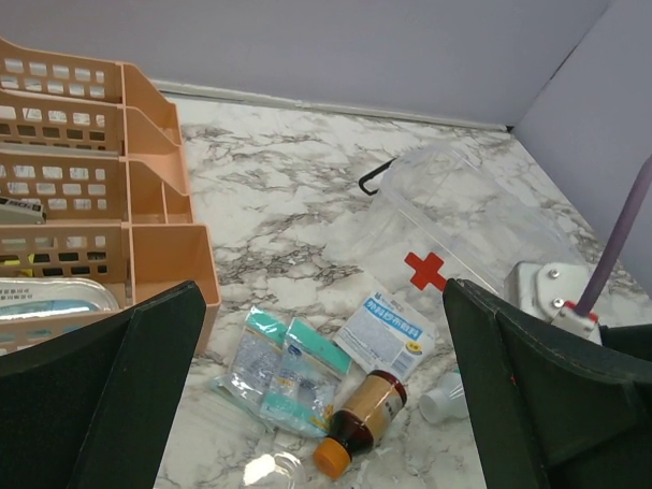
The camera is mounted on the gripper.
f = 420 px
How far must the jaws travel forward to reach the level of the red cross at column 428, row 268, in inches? 7.5 in
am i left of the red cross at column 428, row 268 yes
